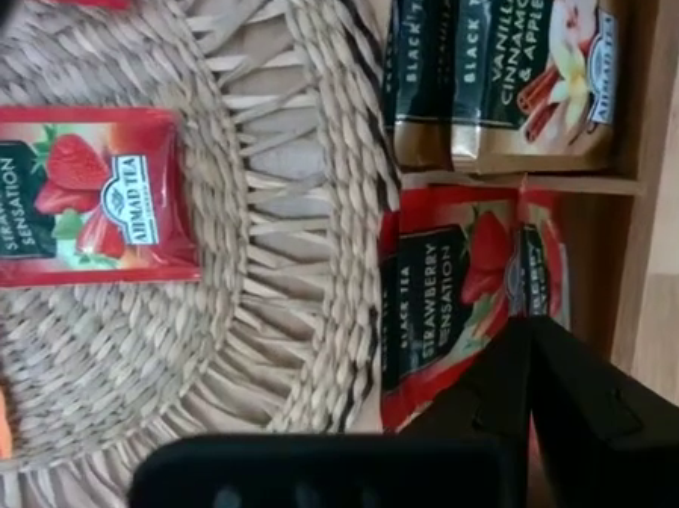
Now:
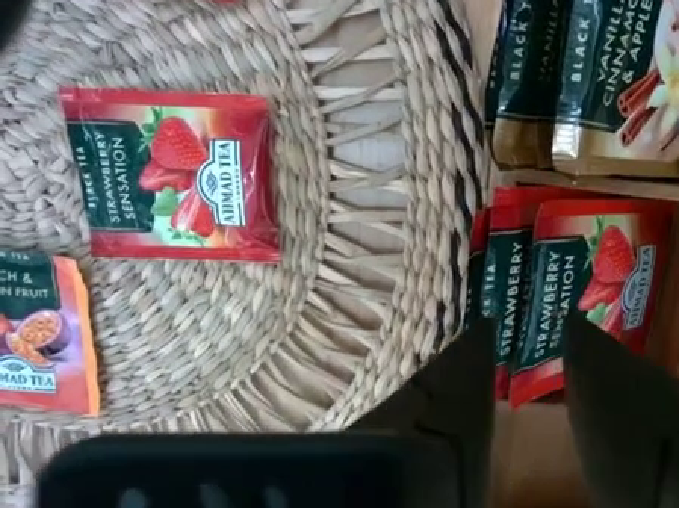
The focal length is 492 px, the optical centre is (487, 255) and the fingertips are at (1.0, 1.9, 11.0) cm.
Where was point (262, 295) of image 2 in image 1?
[185, 314]
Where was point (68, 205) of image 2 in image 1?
out of view
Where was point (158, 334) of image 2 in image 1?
[73, 364]
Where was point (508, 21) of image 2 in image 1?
[400, 24]
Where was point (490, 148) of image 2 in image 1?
[392, 152]
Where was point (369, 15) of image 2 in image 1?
[274, 21]
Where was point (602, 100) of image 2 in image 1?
[500, 99]
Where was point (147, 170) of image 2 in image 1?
[43, 191]
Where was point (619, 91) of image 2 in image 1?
[518, 89]
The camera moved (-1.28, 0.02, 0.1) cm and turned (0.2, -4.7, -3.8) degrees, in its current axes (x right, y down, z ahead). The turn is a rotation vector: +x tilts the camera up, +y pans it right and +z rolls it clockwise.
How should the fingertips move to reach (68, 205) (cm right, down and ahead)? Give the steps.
In image 1: out of view, so can't triangulate
Depth ≈ 20.0 cm
Right of the camera ≈ -17.3 cm
Down from the camera ≈ -2.1 cm
Offset = (right, down, depth) - fingertips = (-17.3, -2.1, 20.0) - (1.0, 1.9, 11.0) = (-18.3, -4.0, 9.0) cm
Would the fingertips close on that exact spot? no
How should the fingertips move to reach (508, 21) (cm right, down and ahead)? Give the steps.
In image 1: (400, 24)
Lens distortion: small
Without the rotation = (400, 24) rotated by (-0.2, 4.7, 3.8) degrees = (456, 24)
Shift in x = 456 - 508 = -52 px
Pixels from centre = 456 - 487 = -31 px
Depth = (focal length × move right - pixels from centre × move ahead) / shift = (492 × (-1.28) - (-31) × 0.1) / (-52) = (-629.76 - (-3.1)) / (-52) = -626.66 / (-52) = 12.1 cm
Right of the camera = (x - centre x) × depth / focal length = (508 - 487) × 12.1 / 492 = 0.5 cm
Down from the camera = (y - centre y) × depth / focal length = (21 - 255) × 12.1 / 492 = -5.8 cm
Offset = (right, down, depth) - fingertips = (0.5, -5.8, 12.1) - (1.0, 1.9, 11.0) = (-0.5, -7.7, 1.1) cm
Would the fingertips close on that exact spot? no
